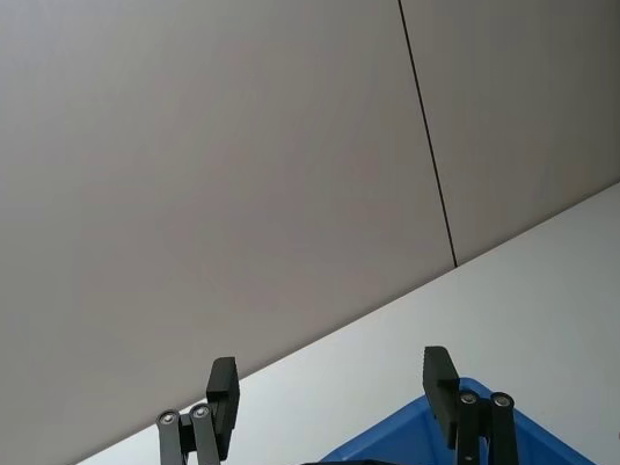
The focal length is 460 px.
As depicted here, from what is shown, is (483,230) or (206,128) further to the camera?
(483,230)

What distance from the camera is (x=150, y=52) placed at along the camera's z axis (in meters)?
0.47

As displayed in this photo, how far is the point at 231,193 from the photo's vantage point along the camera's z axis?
1.751 ft

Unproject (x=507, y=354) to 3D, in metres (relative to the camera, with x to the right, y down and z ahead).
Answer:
(0.209, 0.128, 0.489)

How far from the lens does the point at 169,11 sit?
468mm

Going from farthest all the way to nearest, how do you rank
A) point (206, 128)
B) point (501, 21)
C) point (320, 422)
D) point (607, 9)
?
point (607, 9)
point (501, 21)
point (206, 128)
point (320, 422)

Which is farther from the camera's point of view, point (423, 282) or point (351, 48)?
point (423, 282)

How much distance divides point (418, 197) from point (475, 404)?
510 millimetres

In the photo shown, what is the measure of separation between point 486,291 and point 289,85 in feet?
1.20

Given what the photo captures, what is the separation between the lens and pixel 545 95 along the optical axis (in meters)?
0.69

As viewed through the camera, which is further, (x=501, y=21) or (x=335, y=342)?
(x=501, y=21)

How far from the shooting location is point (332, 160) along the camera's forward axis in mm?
576

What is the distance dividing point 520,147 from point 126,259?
58.4cm

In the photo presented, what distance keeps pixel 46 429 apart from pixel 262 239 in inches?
12.47

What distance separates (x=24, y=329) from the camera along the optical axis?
0.48 m

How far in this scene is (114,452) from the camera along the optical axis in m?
0.52

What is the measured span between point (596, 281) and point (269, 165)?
421 millimetres

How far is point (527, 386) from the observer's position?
0.44m

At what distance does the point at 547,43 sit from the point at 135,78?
1.945 ft

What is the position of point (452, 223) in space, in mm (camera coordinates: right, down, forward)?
(210, -14, 676)

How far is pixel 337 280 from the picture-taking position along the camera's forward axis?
61.6 centimetres

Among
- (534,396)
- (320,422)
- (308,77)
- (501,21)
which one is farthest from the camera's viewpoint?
(501,21)

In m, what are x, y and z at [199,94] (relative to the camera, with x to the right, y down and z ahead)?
(-0.122, -0.153, 0.497)
